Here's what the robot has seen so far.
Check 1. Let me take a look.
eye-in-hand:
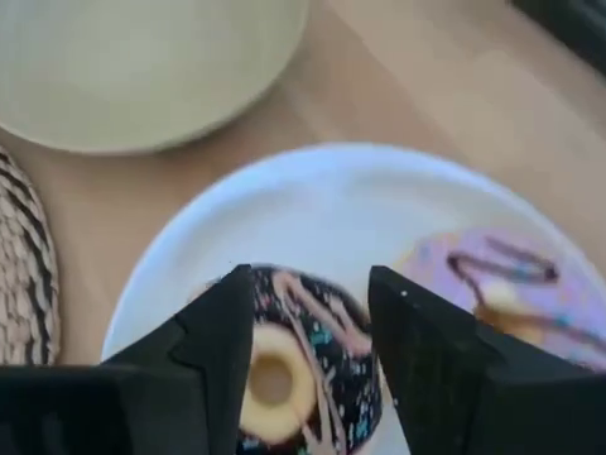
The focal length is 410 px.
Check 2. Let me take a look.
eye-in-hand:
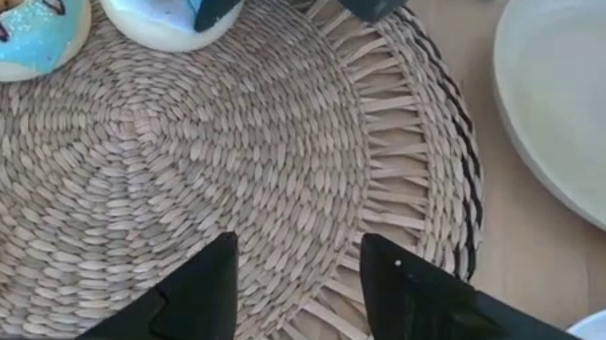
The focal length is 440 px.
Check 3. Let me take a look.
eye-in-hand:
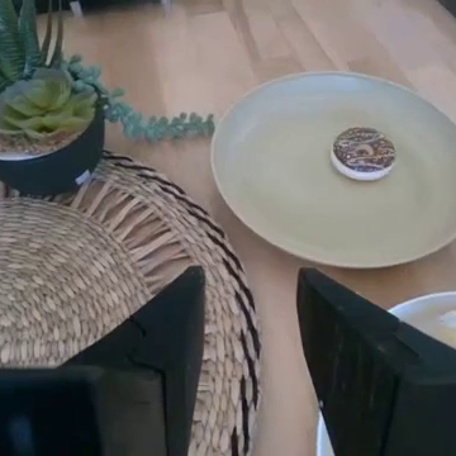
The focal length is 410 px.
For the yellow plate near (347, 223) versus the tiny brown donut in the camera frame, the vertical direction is down.
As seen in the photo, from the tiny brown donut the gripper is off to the left.
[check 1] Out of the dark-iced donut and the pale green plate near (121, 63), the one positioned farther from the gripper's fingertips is the pale green plate.
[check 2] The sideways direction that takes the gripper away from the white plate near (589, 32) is left.
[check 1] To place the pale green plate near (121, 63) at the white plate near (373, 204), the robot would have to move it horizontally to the right in the image.
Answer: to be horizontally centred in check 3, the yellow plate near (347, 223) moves left.
